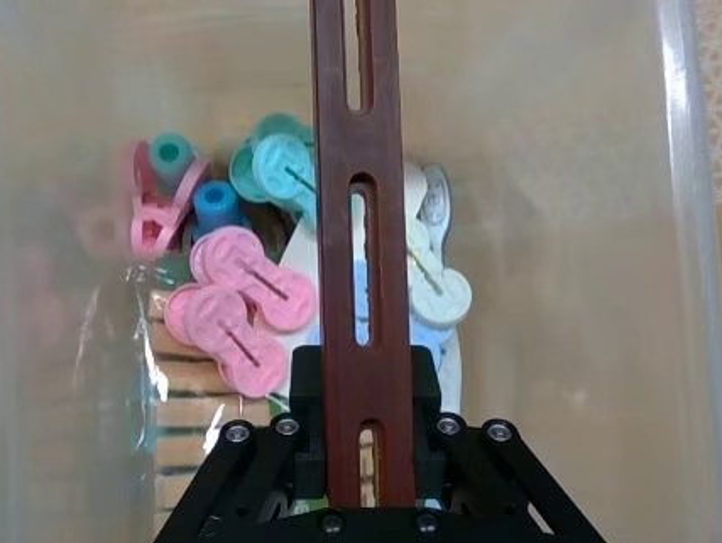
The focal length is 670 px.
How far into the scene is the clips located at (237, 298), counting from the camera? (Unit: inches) approx. 10.9 in
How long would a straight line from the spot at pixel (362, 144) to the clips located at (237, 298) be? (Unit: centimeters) approx. 14.1 cm
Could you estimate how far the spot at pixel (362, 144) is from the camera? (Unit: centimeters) approx. 15.2 cm
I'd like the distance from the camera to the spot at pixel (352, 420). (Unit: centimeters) approx. 14.7 cm
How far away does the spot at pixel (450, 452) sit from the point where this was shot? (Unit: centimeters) approx. 14.9 cm
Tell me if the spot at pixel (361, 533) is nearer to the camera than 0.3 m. yes
